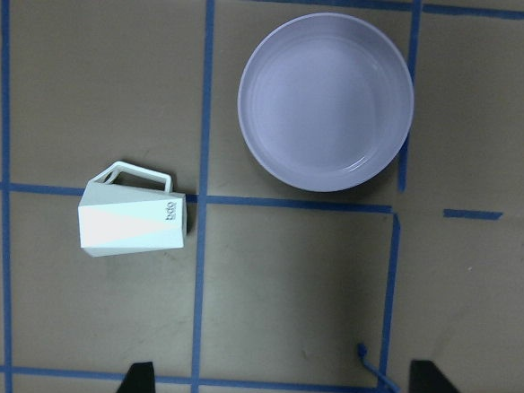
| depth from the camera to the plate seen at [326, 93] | 0.49 m |
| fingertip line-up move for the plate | 0.07 m to the right, 0.17 m up |
